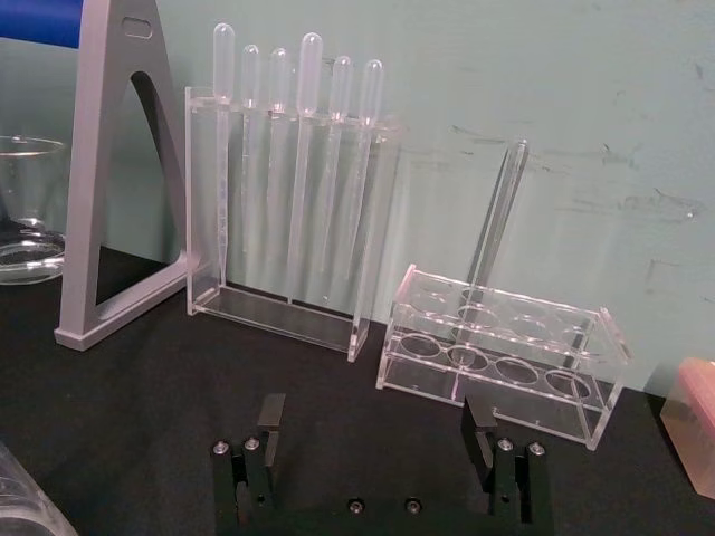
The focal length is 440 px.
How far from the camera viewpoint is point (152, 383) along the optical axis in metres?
0.300

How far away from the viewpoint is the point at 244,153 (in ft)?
1.263

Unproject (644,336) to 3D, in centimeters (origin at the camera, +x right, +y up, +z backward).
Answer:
(23.2, -5.5, -35.0)

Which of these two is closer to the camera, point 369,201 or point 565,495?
point 565,495

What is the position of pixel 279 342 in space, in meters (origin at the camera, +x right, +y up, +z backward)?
(-0.061, -0.061, -0.362)

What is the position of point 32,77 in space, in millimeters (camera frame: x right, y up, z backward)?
(-328, 195, -444)

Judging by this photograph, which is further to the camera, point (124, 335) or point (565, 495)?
point (124, 335)

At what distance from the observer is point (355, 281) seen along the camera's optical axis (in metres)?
0.412

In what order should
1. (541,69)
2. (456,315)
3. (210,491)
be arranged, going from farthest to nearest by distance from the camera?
1. (456,315)
2. (541,69)
3. (210,491)

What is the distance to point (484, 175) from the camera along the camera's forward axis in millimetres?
344

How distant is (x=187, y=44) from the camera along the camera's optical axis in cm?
38.0

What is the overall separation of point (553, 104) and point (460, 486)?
0.865ft

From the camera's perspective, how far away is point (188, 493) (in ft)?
0.752

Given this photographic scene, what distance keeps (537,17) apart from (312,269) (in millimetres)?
269

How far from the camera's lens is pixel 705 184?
30.2 centimetres

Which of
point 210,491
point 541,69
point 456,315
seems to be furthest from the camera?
point 456,315

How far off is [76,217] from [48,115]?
9.25 inches

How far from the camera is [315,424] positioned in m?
0.284

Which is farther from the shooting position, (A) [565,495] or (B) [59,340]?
(B) [59,340]

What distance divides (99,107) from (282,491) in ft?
0.877

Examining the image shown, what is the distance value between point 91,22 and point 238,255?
22.0 cm

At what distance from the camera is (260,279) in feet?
1.452

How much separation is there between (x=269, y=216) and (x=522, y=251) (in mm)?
226
